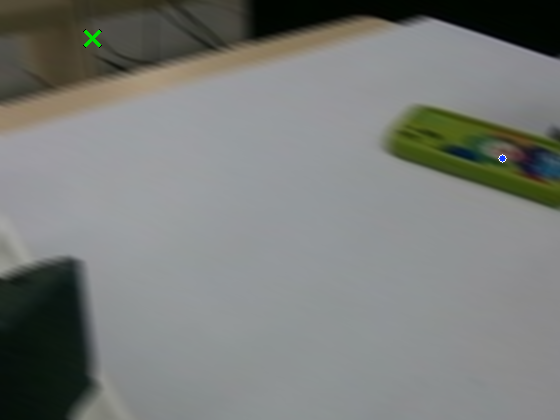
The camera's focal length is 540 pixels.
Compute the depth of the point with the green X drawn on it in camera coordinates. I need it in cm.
The depth is 172.1 cm.
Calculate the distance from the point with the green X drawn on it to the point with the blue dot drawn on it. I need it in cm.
About 161.2 cm.
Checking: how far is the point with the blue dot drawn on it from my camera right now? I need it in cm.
I'd say 38.4 cm.
